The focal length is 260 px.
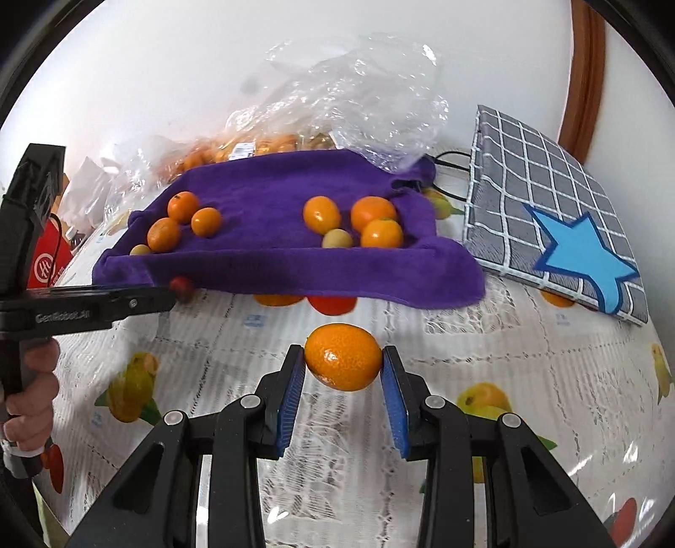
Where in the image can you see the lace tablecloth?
[485,345]

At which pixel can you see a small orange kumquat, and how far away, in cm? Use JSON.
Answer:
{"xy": [342, 356], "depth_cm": 10.0}

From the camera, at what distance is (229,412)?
65 mm

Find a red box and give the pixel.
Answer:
(46,261)

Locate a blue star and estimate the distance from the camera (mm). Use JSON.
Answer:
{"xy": [554, 222], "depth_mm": 208}

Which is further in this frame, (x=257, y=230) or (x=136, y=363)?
(x=257, y=230)

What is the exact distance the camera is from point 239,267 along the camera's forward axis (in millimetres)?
182

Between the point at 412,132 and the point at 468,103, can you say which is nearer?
the point at 412,132

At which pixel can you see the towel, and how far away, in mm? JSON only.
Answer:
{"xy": [295, 261], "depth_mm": 175}

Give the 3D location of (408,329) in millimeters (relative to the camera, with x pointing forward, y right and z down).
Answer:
(168, 44, 28)

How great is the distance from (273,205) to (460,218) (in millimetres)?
207

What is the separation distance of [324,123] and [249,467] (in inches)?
15.98

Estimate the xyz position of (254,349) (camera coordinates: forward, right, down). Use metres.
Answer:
(0.166, -0.059, 0.042)

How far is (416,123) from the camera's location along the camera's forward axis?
262mm

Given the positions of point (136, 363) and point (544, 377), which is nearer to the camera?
point (544, 377)

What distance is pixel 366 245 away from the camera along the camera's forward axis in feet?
0.629

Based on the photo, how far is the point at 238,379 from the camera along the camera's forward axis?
15.0 centimetres

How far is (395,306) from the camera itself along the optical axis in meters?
0.181

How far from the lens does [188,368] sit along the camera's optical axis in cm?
15.6

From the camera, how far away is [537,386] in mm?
127

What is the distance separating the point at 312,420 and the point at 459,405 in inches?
3.38

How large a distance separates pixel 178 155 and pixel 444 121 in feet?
1.453
